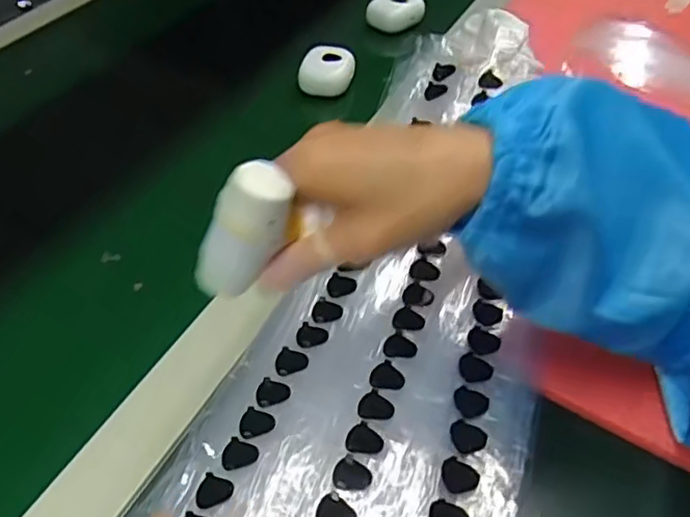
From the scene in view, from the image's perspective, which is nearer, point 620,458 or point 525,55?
point 620,458

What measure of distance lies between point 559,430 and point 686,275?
4.15 inches

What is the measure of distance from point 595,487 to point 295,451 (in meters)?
0.150

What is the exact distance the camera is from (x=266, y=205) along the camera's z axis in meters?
0.236

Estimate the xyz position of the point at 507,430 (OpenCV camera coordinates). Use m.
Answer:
(0.081, 0.086, 0.317)

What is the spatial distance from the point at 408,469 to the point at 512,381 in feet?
0.257

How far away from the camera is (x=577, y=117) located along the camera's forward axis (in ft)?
0.840

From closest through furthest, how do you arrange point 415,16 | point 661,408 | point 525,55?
point 661,408
point 525,55
point 415,16

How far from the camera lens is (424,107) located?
460 mm

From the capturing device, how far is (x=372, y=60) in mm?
655

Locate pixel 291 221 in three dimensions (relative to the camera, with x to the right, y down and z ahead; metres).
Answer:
(-0.023, -0.016, 0.267)

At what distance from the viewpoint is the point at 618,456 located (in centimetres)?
32.1

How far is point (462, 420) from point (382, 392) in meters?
0.041

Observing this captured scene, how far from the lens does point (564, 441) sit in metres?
0.327

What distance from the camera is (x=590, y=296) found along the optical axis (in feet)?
0.891

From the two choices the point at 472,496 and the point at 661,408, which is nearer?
the point at 472,496

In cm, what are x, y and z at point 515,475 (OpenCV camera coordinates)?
(8.2, 10.5, 30.5)

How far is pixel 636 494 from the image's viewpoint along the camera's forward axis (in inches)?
12.29

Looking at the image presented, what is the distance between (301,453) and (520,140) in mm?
172

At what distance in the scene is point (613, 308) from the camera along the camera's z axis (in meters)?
0.275

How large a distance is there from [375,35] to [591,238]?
44.7cm

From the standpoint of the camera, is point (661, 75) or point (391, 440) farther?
point (661, 75)

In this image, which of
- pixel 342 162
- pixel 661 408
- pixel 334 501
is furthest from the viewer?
pixel 661 408
